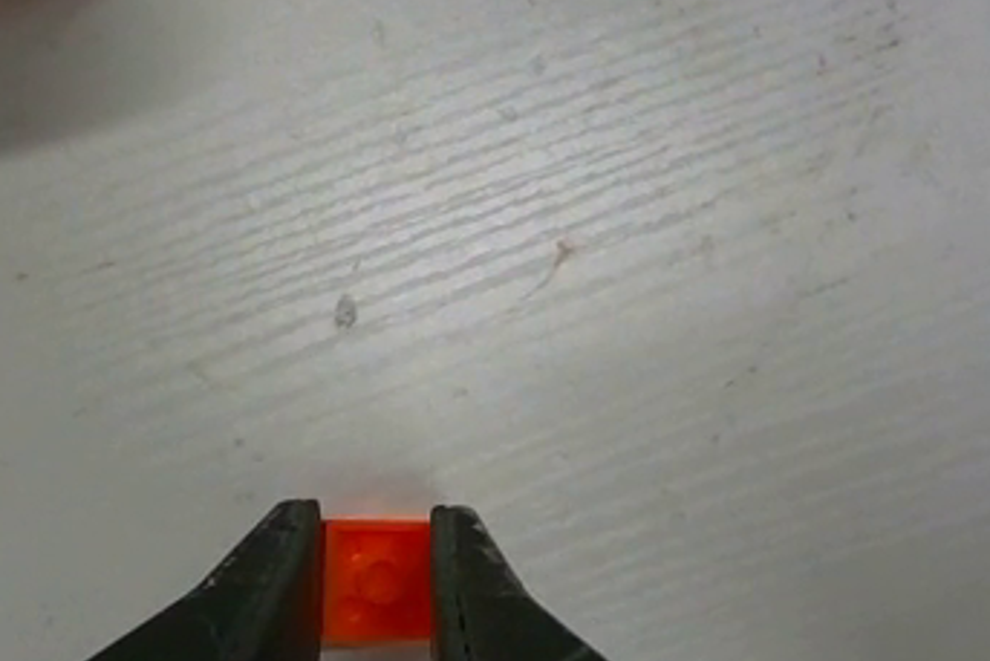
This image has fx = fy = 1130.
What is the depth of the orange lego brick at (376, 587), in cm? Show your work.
Real span ≈ 1.6 cm
Edges: (376, 518), (376, 642)
Apparent span = 642 − 518 = 124 px
Depth = focal length × real span ÷ apparent span = 1130 × 1.6 ÷ 124 = 14.6 cm
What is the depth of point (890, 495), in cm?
16.4
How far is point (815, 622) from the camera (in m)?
0.161
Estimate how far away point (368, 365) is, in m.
0.158
